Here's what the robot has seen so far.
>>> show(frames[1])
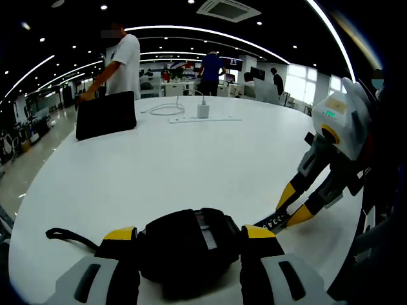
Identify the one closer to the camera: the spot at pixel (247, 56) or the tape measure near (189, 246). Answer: the tape measure near (189, 246)
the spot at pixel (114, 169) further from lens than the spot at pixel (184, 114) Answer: no
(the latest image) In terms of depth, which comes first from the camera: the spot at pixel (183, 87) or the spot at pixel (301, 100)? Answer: the spot at pixel (183, 87)
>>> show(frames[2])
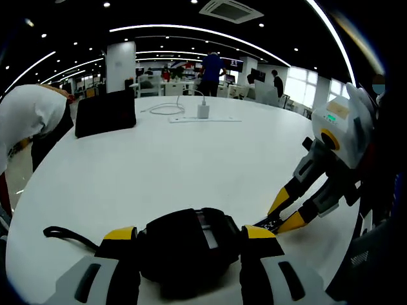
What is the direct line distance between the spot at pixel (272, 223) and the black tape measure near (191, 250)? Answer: 0.5 feet
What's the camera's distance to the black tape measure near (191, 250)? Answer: 0.2 feet
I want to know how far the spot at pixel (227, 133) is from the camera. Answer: 1.4 feet
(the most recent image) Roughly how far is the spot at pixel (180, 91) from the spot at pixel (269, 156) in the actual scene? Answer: 10.5 feet
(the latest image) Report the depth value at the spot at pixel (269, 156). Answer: 1.1 feet
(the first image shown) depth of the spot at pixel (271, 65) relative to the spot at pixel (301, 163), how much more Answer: 15.5 feet
